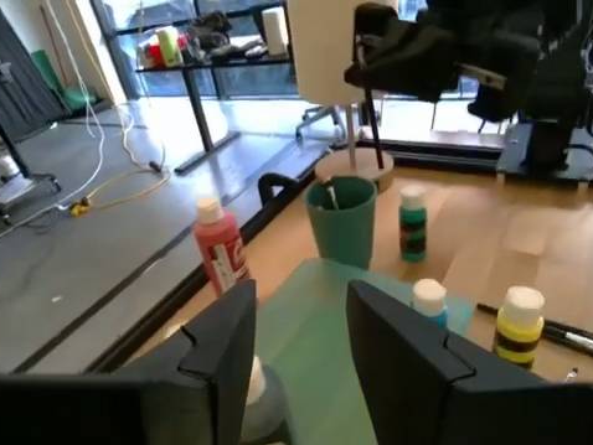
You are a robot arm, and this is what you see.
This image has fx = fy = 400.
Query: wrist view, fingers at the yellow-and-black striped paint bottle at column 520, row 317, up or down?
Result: down
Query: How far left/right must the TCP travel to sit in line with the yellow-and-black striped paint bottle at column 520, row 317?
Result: right: 7.9 in
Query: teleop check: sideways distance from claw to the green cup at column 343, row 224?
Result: right: 3.1 in
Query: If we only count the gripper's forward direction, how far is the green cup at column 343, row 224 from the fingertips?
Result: around 13.1 in
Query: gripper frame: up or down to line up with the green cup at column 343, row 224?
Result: down
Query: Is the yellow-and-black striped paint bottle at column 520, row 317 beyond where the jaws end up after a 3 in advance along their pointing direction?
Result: yes
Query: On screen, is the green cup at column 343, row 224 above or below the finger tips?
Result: above
